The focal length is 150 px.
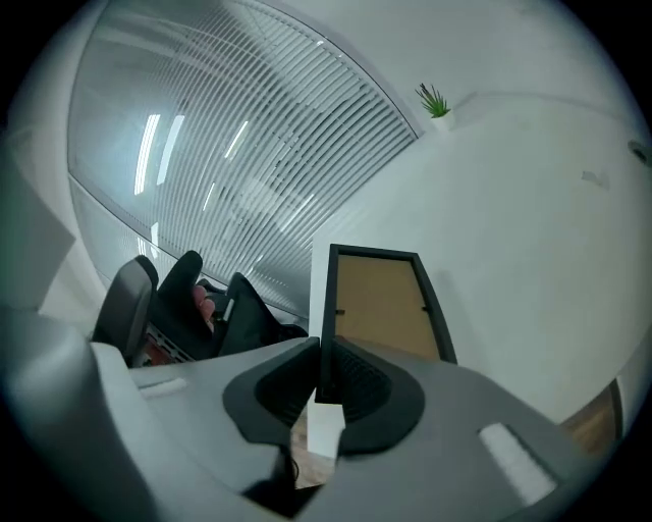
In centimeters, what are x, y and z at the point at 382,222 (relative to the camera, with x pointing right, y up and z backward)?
(12.0, 7.8, -31.5)

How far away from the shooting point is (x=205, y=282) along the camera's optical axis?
538 mm

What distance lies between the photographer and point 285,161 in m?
0.443

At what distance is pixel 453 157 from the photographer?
228mm

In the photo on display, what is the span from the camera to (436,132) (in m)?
0.305

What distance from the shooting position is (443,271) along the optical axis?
0.170 meters

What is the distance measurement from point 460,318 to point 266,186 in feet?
1.964

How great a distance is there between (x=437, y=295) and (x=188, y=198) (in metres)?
0.807

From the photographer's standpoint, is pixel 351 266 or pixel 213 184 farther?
pixel 213 184

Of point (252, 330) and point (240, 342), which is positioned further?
point (252, 330)

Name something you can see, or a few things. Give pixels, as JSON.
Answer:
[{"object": "chair", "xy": [182, 307]}, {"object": "small green plant", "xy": [433, 100]}]

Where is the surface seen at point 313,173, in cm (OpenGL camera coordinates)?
(-4.4, 28.5, -47.3)

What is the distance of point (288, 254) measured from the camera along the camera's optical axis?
0.685 metres

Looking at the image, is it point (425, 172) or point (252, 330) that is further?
point (252, 330)

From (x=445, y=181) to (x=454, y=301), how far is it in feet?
0.726

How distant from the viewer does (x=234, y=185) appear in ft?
1.546

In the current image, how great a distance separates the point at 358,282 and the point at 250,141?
539 millimetres

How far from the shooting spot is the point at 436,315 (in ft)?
0.376
